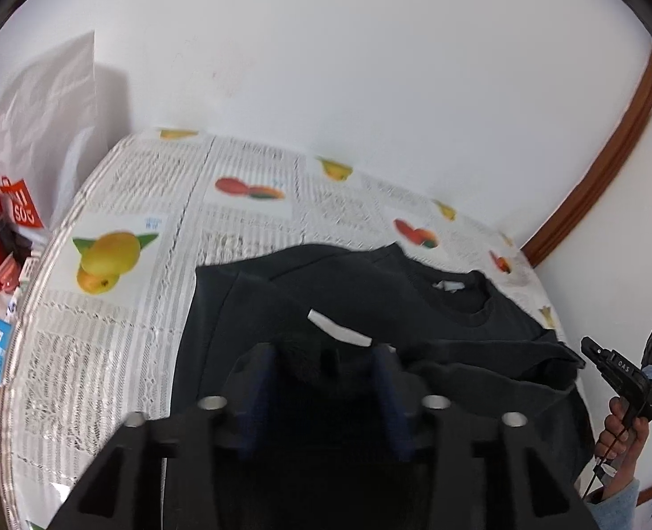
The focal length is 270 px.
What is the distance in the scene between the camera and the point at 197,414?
0.219ft

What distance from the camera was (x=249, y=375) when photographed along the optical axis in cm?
9.2

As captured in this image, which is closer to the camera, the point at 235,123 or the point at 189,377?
the point at 189,377

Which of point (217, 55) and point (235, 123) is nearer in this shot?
point (217, 55)

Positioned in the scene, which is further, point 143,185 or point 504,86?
point 504,86

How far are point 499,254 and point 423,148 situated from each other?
0.29 meters

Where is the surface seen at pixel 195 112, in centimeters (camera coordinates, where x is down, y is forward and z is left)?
(-22.4, 32.0, 18.8)

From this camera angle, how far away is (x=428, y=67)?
1.025 feet

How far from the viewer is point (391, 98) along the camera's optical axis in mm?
352

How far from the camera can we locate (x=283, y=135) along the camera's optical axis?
1.241 feet

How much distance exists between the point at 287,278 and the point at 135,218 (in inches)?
6.12

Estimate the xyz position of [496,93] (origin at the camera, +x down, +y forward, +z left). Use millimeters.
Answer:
(-305, 339, -296)

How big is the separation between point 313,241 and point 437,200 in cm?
35.0

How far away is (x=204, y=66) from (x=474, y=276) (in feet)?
1.60

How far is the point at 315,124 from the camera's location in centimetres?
37.3

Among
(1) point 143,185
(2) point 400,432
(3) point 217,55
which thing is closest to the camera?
(2) point 400,432

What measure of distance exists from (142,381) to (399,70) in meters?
0.46

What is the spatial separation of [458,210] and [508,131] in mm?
215

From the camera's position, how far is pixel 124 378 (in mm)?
131

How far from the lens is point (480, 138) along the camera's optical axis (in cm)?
41.1

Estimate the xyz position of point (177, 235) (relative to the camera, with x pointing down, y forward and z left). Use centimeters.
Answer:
(-2.7, 21.7, 13.2)

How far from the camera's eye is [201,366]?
15.9cm

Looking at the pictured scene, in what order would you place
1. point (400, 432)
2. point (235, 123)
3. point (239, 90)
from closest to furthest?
point (400, 432) → point (239, 90) → point (235, 123)
